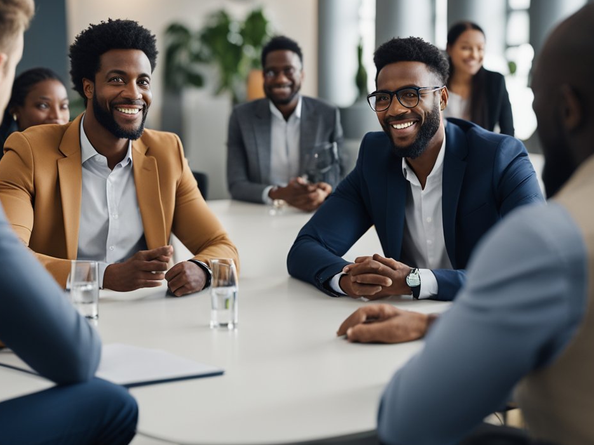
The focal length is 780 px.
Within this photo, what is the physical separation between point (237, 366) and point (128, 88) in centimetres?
141

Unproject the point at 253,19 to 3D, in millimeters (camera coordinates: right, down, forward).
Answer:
(-541, -2498, 9643)

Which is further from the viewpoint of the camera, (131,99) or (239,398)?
(131,99)

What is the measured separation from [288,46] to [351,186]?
2674 millimetres

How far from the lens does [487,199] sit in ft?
7.56

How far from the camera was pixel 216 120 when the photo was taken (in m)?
6.12

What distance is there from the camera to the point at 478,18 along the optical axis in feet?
23.0

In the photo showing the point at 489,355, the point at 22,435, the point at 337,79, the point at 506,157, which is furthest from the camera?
the point at 337,79

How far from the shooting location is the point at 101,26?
2665 mm

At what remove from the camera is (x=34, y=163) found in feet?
7.70

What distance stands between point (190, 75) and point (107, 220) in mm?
7783

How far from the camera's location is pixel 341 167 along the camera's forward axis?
429 cm

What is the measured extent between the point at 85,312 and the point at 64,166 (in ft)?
2.40

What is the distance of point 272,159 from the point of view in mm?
4969

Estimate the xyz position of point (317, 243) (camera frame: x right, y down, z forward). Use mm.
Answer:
(63, 63, 2353)

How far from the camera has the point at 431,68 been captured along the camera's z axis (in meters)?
2.51

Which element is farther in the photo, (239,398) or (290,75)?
(290,75)

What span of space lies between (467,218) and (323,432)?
1268 millimetres

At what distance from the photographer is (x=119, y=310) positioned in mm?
1930

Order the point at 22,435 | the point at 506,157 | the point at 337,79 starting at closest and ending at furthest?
the point at 22,435
the point at 506,157
the point at 337,79

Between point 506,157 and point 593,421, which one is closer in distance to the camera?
point 593,421

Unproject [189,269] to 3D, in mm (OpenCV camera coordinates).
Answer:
(-289, 126, 2095)

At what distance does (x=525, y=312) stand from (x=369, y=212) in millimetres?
1672
